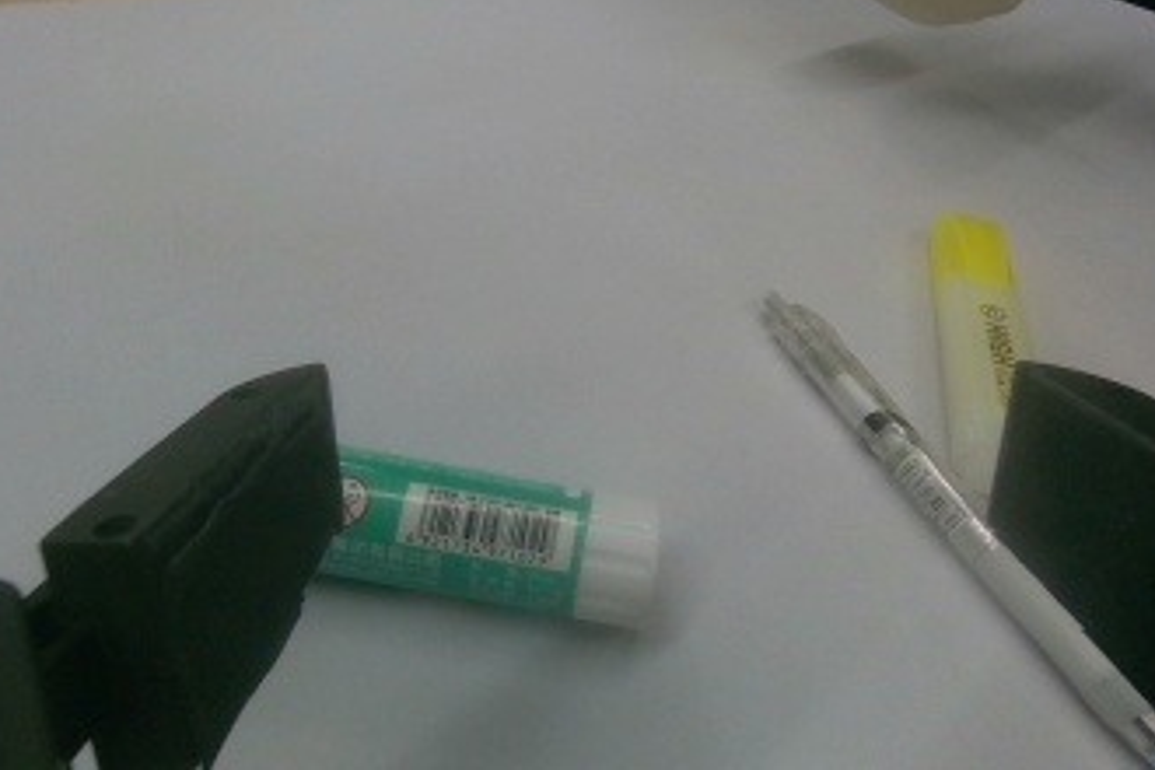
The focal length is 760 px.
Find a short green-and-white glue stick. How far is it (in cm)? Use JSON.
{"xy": [488, 537], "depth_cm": 14.1}
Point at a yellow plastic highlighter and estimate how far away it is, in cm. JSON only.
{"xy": [974, 341], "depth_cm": 21.5}
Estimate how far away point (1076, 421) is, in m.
0.078
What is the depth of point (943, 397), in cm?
21.3
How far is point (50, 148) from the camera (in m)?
0.258
